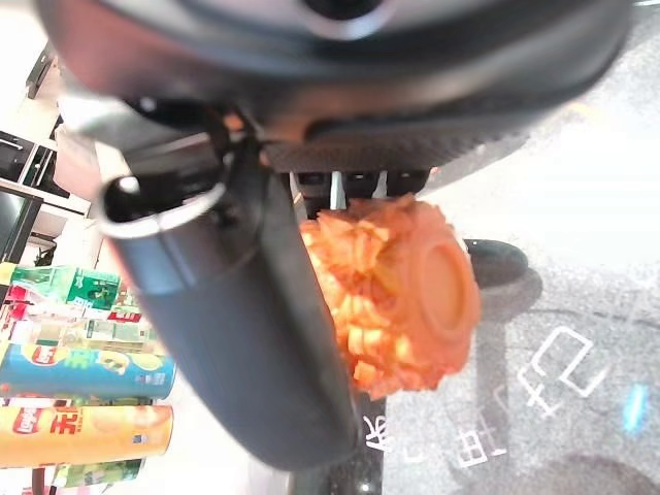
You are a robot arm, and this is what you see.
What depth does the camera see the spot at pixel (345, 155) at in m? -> Approximately 0.070 meters
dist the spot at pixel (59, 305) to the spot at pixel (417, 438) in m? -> Approximately 0.466 meters
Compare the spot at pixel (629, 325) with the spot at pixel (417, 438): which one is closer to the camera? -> The spot at pixel (629, 325)
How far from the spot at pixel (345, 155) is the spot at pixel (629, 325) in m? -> Approximately 0.151 meters
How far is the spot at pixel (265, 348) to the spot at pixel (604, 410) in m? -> Approximately 0.156 meters
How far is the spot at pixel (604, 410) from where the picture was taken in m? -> Approximately 0.133 meters
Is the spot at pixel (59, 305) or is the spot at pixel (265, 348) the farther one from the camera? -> The spot at pixel (59, 305)
